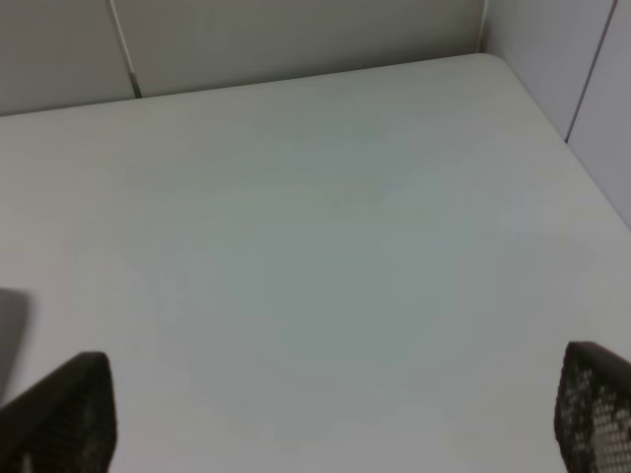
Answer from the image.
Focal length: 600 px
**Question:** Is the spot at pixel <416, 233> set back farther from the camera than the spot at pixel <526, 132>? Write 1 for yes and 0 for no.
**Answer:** 0

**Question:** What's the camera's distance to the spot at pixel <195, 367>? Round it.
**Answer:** 0.42m

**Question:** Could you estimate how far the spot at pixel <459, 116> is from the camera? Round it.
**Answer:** 0.60m

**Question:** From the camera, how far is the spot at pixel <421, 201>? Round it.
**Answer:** 0.52m

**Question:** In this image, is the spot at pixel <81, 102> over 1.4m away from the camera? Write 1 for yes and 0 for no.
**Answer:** 0

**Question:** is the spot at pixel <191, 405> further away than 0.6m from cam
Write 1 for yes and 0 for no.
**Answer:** 0

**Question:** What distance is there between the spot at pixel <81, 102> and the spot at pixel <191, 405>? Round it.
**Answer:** 0.39m

